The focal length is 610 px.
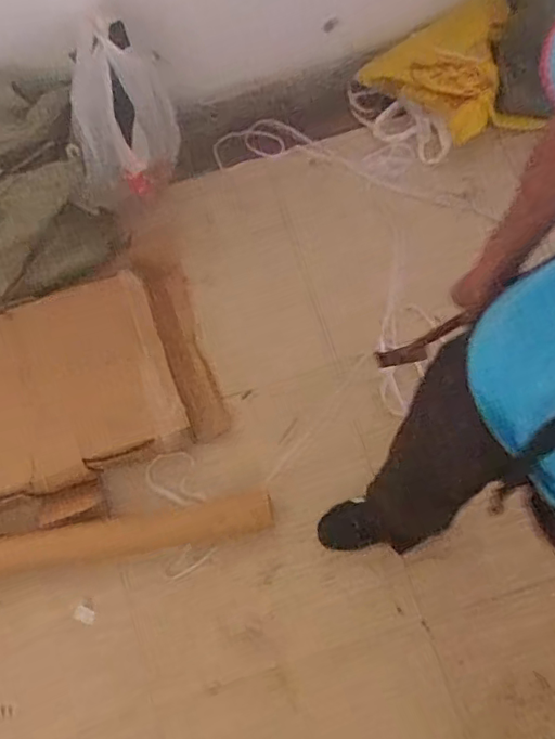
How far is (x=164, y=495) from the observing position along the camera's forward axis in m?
1.290

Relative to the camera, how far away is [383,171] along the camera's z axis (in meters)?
1.506

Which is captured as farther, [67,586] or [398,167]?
[398,167]

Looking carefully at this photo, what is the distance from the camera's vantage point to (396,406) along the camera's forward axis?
4.035 ft

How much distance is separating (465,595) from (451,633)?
8.1 cm

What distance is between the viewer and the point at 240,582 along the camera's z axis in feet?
4.130

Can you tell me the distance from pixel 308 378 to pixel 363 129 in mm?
642

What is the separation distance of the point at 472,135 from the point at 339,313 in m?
0.534

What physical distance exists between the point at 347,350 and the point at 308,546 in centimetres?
45.2

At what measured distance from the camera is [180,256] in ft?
4.740

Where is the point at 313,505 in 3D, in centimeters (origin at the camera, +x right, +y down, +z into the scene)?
(7.9, 29.4, 130.4)

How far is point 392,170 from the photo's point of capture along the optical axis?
1.505 metres

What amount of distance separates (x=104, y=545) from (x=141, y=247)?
66.4 cm

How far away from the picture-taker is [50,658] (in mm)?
1254

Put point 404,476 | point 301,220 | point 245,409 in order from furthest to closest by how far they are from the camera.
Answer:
point 301,220 → point 245,409 → point 404,476

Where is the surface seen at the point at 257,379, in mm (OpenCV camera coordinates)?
(-46, 24, 1396)

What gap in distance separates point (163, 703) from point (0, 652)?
0.368 meters

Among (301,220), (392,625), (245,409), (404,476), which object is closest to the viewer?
(404,476)

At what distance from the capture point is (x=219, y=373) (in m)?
1.387

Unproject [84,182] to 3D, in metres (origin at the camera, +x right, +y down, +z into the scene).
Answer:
(-0.413, -0.398, 1.328)

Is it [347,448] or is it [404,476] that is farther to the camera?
[347,448]

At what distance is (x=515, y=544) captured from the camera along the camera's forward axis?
1.249 metres
